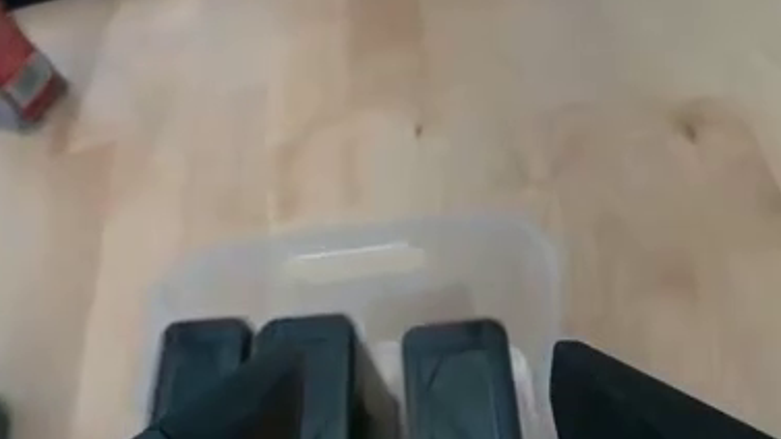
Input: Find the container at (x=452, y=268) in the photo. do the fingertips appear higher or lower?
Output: In the photo, the fingertips appear lower than the container at (x=452, y=268).
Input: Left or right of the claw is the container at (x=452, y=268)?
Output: To grasp the container at (x=452, y=268), the jaws have to slide right.
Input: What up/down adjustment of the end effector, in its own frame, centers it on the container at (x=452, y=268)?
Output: The TCP, moving up or down in the end effector's frame to center on the container at (x=452, y=268), needs to go 0.051 metres down.
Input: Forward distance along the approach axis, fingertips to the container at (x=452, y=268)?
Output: The forward offset of the container at (x=452, y=268) from the gripper's fingertips along the approach axis is 0.191 metres.
